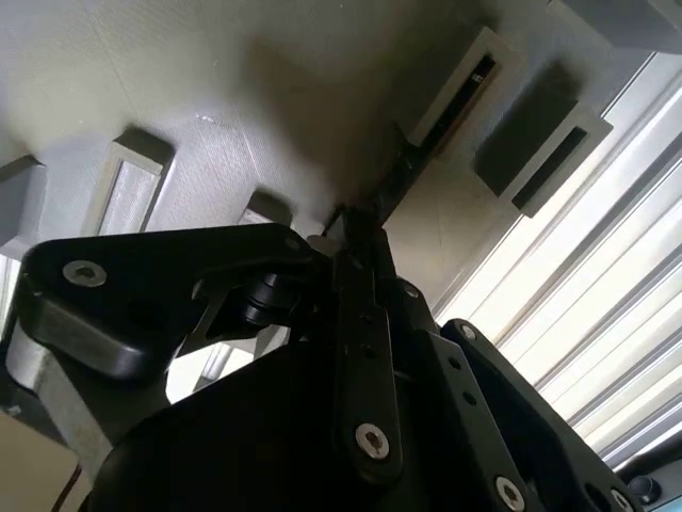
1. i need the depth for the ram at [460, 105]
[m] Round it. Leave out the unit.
0.12
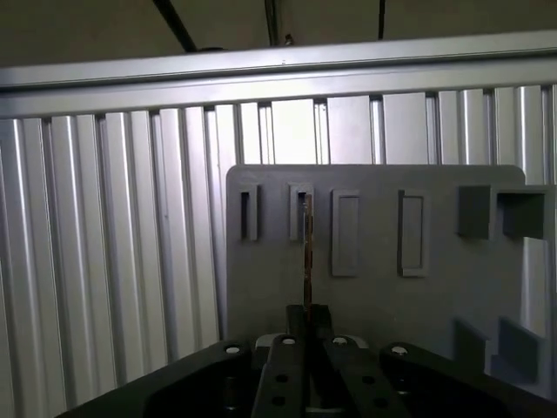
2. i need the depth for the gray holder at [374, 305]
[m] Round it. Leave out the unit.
0.24
